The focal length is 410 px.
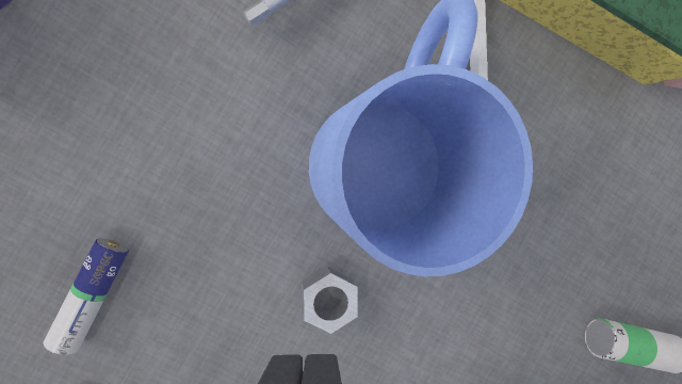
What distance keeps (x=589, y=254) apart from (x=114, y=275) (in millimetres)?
247

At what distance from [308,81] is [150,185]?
0.09 meters

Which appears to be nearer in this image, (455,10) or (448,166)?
(455,10)

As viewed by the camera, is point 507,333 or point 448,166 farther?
point 507,333

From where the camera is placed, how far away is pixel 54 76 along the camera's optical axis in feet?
0.59

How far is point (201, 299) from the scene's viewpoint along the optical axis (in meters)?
0.20

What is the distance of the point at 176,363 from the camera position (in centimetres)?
20.0

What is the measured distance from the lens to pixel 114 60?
0.18m

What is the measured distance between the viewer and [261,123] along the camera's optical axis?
0.20m

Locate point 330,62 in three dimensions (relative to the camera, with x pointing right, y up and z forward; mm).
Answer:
(-5, 63, 201)

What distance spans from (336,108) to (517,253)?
12.6 centimetres

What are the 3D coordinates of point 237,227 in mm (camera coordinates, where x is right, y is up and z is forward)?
(-50, -17, 200)

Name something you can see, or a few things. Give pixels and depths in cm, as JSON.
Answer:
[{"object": "mug", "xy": [426, 158], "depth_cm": 21.0}, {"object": "battery", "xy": [85, 297], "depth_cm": 17.7}, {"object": "nut", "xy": [336, 314], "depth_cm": 20.4}]

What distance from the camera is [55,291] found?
0.19m

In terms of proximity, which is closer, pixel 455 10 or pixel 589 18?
pixel 455 10

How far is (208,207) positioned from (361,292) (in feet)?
0.29

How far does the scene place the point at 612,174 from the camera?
0.23 m

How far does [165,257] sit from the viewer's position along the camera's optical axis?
195 millimetres
